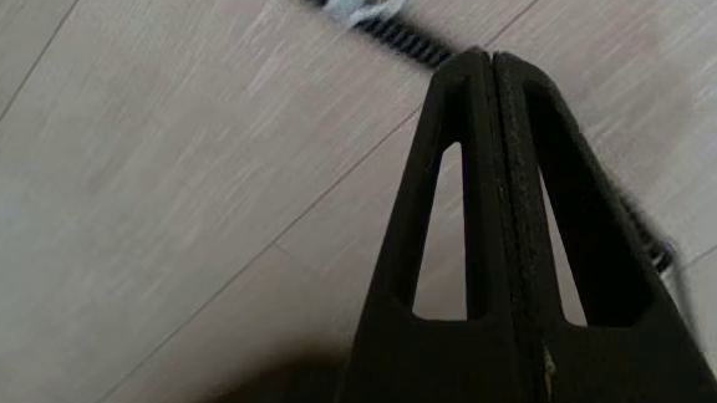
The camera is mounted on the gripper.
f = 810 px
Input: Tell me the distance from the viewpoint to the spot at pixel (345, 25). Give it in m. Round it.
Output: roughly 0.46 m
Input: does the camera sit more than 0.92 m from the spot at pixel (494, 6)
True or false?
Output: false
Input: what depth is the spot at pixel (199, 361) at
Give it in m. Round it.
Output: roughly 0.70 m
Input: Using depth, how far is the spot at pixel (259, 225) from the spot at pixel (199, 361)? Give it in m. Round it.
Output: roughly 0.17 m
Input: Tell me if the spot at pixel (37, 123) is farther away than the spot at pixel (403, 75). True or false?
Output: true
Input: distance the spot at pixel (403, 75) and the spot at pixel (37, 123)
Give it in m. Round it.
Output: roughly 0.28 m
Input: How far is the spot at pixel (213, 261) to the spot at pixel (345, 25)? Give it in m. Round it.
Output: roughly 0.25 m
